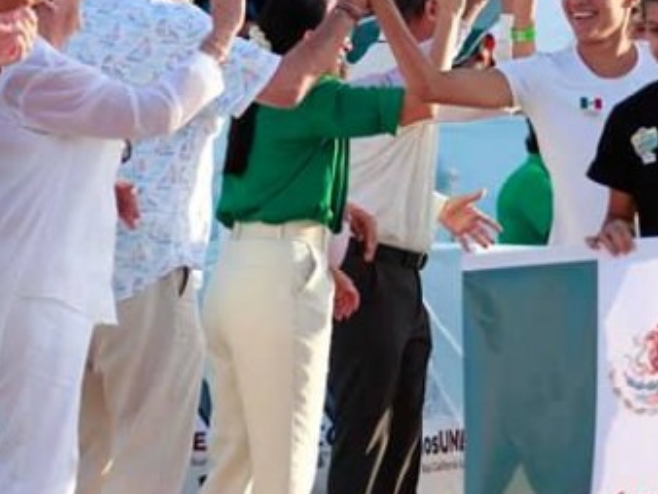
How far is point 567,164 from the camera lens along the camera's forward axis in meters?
7.38

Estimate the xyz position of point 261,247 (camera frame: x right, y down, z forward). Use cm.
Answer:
(-19, 0, 753)

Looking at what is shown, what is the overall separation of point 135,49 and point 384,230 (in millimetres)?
1790

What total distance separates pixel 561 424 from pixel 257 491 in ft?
3.69

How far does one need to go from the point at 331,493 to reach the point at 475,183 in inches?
216

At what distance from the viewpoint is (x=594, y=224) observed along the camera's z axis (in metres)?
7.35

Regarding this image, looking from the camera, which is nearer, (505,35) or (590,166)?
(590,166)

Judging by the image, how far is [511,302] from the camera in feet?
22.9

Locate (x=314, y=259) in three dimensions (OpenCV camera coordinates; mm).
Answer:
(-41, 35, 7580)

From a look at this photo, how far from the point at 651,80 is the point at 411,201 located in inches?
54.5

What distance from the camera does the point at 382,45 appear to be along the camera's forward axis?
8702 millimetres

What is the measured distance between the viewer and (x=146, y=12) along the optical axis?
705 centimetres

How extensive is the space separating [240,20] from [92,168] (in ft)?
1.76

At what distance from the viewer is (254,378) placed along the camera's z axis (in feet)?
24.7

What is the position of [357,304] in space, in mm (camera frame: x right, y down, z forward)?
(86, 175, 8292)

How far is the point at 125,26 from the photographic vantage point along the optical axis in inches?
277

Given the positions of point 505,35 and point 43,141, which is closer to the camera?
point 43,141

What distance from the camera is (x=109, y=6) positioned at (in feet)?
23.4

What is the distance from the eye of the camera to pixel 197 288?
731 centimetres

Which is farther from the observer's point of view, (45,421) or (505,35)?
(505,35)

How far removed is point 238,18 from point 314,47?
282mm
